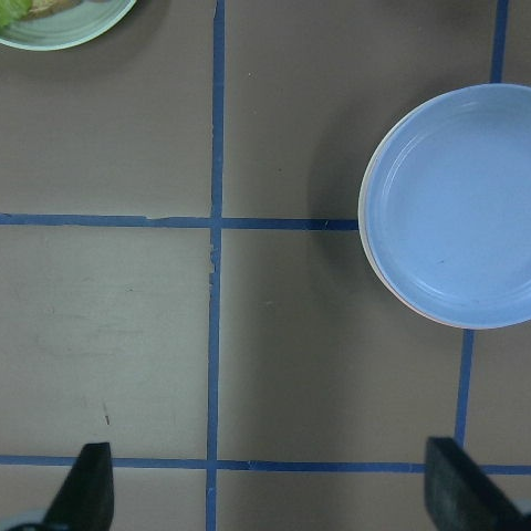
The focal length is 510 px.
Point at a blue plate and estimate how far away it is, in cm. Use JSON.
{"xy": [467, 216], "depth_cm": 46.1}
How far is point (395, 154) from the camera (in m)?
0.444
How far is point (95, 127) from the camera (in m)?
0.461
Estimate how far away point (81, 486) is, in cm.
12.1
